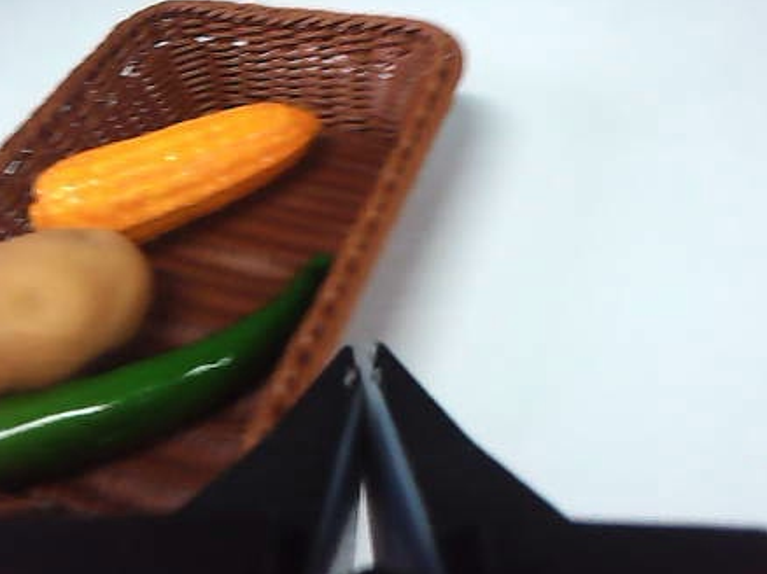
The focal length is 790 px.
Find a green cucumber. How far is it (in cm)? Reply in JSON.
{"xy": [132, 401], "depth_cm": 29.1}
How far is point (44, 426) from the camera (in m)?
0.28
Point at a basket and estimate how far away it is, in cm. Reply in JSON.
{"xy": [386, 95], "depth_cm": 41.9}
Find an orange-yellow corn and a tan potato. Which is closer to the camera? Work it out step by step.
Orange-yellow corn: pixel (175, 168), depth ≈ 36.2 cm
Tan potato: pixel (23, 310), depth ≈ 28.9 cm
Compare the depths: 28.9 < 36.2
Closer: tan potato
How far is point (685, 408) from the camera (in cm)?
31.1
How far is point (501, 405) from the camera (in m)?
0.32
